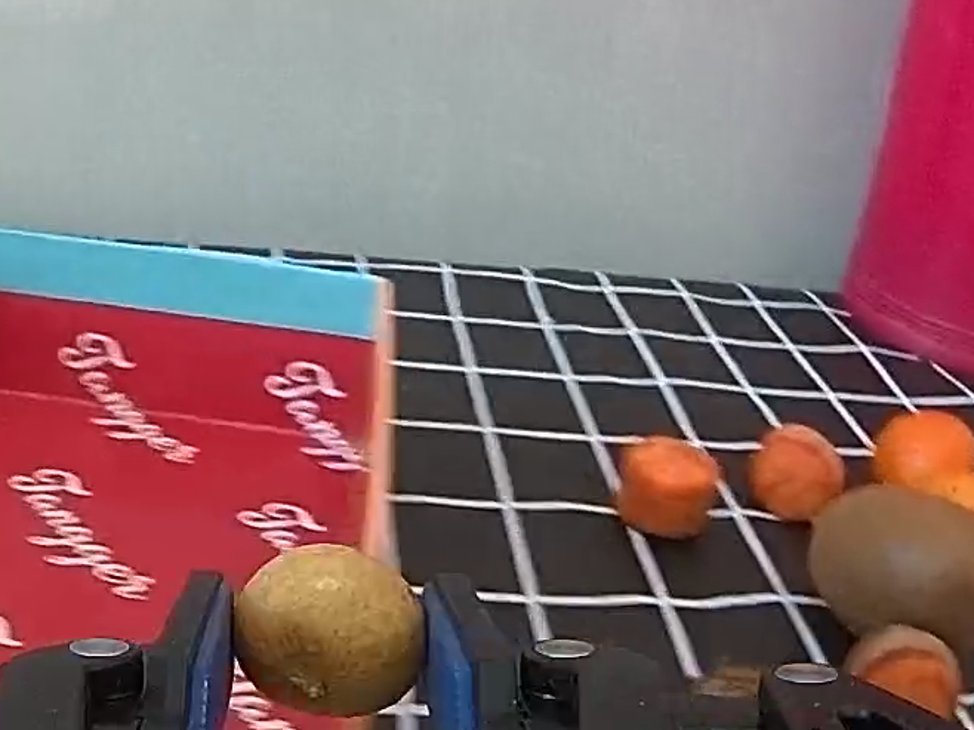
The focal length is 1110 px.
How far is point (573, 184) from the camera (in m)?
0.55
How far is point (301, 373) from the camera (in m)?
0.35
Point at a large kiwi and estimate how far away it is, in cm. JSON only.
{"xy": [893, 557], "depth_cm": 26.2}
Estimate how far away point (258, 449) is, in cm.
34.8
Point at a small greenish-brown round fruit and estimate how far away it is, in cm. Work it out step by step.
Position in the image: (326, 624)
Endpoints: (328, 545), (328, 715)
Size in pixels = 715 − 545 = 170 px
Real size ≈ 2.1 cm
Depth = focal length × real size / size in pixels = 1110 × 2.1 / 170 = 13.7 cm
